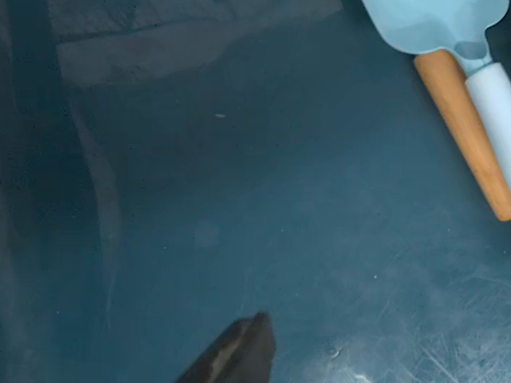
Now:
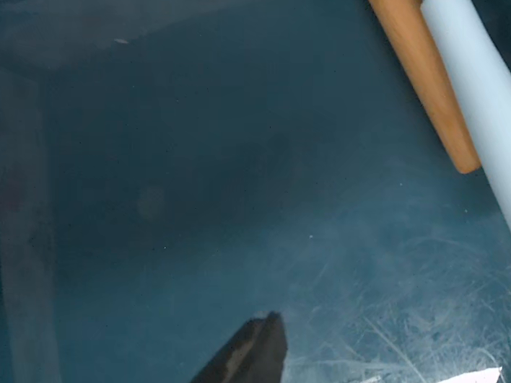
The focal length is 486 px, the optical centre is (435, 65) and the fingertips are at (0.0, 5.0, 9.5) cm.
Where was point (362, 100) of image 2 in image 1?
[414, 158]
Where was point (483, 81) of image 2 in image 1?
out of view
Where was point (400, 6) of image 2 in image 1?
[447, 81]
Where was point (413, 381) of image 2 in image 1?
out of view
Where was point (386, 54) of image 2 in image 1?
[435, 120]
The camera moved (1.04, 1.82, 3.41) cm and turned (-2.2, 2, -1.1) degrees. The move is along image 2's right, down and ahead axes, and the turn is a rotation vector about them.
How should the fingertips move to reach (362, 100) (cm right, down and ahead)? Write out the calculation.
Match in image 1: (414, 158)
Lens distortion: small, but non-square pixels can throw off triangulation
Estimated depth ~ 19.2 cm
Right of the camera = (x - centre x) * depth / focal length = (362 - 435) * 19.2 / 486 = -2.9 cm
Down from the camera = (y - centre y) * depth / focal length = (100 - 65) * 19.2 / 486 = 1.4 cm
Offset = (right, down, depth) - fingertips = (-2.9, 1.4, 19.2) - (0.0, 5.0, 9.5) = (-2.9, -3.6, 9.7) cm
Is that point where the fingertips would close? no
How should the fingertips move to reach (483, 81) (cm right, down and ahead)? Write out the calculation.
Match in image 1: out of view, so can't triangulate
Estimated depth ~ 16.5 cm
Right of the camera = (x - centre x) * depth / focal length = (483 - 435) * 16.5 / 486 = 1.6 cm
Down from the camera = (y - centre y) * depth / focal length = (81 - 65) * 16.5 / 486 = 0.5 cm
Offset = (right, down, depth) - fingertips = (1.6, 0.5, 16.5) - (0.0, 5.0, 9.5) = (1.6, -4.5, 7.0) cm
Is that point where the fingertips would close? no
